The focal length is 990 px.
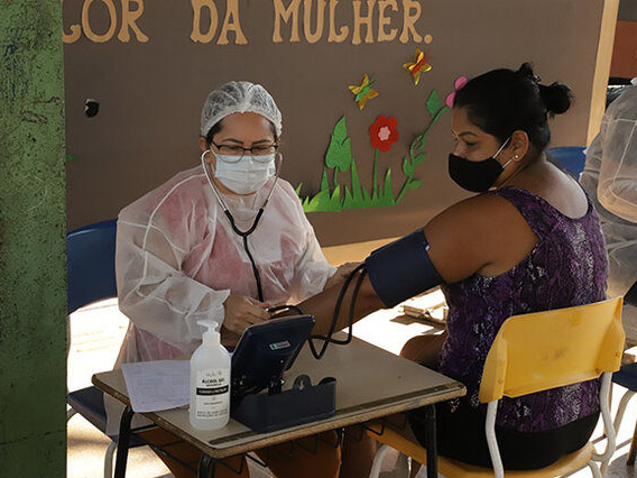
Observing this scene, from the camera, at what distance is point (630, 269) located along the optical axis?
3776 millimetres

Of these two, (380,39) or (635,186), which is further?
(380,39)

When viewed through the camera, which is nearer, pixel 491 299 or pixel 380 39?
pixel 491 299

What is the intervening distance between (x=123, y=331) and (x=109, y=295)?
6.14 ft

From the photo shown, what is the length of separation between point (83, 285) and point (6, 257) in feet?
2.95

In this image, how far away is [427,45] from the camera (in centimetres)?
549

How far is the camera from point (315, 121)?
203 inches

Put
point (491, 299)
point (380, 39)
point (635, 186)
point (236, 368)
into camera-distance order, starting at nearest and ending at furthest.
point (236, 368)
point (491, 299)
point (635, 186)
point (380, 39)

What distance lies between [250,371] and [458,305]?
67 cm

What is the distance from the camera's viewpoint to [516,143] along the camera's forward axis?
248 centimetres

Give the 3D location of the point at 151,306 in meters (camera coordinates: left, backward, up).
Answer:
(0.44, -2.60, -0.18)

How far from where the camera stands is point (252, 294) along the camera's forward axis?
9.10 ft

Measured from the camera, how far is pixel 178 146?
468cm

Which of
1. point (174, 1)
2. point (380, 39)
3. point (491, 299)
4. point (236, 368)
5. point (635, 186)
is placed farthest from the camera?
point (380, 39)

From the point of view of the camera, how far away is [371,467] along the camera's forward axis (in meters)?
2.72

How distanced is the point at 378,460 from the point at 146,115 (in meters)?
2.52

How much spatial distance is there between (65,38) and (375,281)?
235 cm

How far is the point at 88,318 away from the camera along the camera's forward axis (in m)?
4.88

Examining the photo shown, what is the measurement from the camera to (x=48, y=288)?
2.00 metres

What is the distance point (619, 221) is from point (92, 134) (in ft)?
7.49

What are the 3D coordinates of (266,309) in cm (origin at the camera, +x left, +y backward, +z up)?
(14, -260, -18)

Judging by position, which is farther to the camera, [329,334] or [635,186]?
[635,186]

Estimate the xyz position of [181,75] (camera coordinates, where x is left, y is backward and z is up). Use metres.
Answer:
(0.64, -4.59, 0.76)
